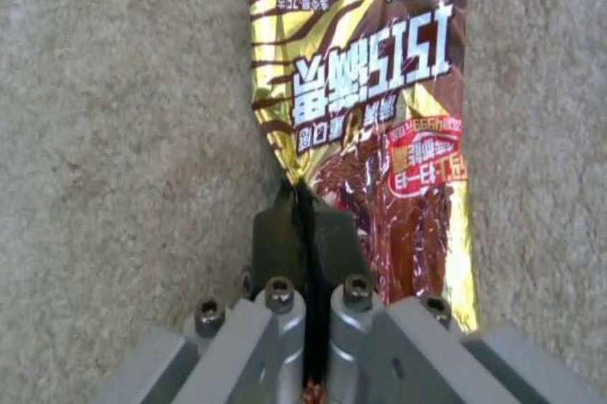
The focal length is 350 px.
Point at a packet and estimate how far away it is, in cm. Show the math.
Location: (358, 28)
Edges: (268, 141), (460, 137)
Size in pixels = √((460 − 268)² + (141 − 137)²) = 192 px
Actual size ≈ 7.7 cm
Distance from the camera = focal length × actual size ÷ size in pixels = 350 × 7.7 ÷ 192 = 14.0 cm
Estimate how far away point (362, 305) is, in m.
0.089
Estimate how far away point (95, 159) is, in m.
0.123
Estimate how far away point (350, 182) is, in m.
0.134
